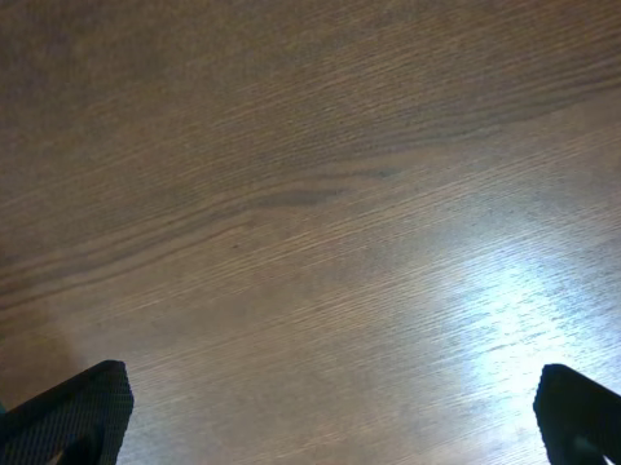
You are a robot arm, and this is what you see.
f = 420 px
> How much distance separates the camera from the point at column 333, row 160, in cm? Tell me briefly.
Estimated at 27.4 cm.
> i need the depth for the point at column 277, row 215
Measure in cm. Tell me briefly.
Roughly 28.2 cm.
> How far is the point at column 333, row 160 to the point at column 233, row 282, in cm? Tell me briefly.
About 10.8 cm apart.
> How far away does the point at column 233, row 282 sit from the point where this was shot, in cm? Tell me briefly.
Approximately 29.4 cm.
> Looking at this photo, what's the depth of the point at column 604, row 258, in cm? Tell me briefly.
The depth is 29.1 cm.
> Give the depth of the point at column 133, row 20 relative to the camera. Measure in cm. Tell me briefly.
25.4 cm.
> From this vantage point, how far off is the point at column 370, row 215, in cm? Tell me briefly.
Roughly 28.2 cm.
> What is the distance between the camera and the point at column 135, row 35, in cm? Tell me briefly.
It's roughly 25.6 cm from the lens.
